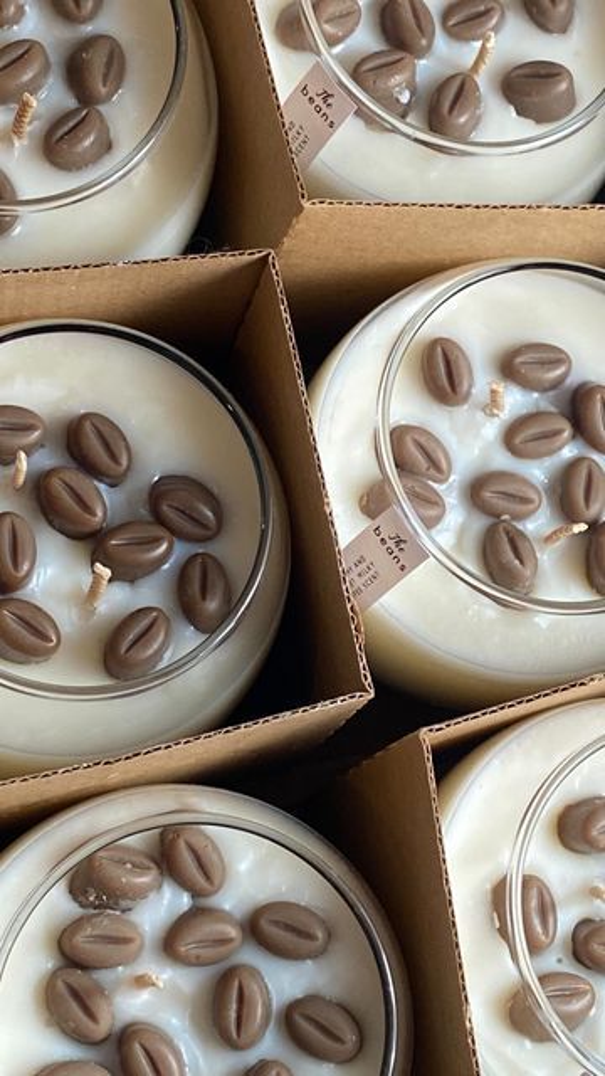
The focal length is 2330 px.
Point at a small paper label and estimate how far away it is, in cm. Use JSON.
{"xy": [315, 113], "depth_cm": 56.1}
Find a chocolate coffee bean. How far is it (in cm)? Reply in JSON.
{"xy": [115, 878], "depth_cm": 49.2}
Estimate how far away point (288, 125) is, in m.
0.562
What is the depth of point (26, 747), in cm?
51.3
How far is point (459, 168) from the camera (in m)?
0.580
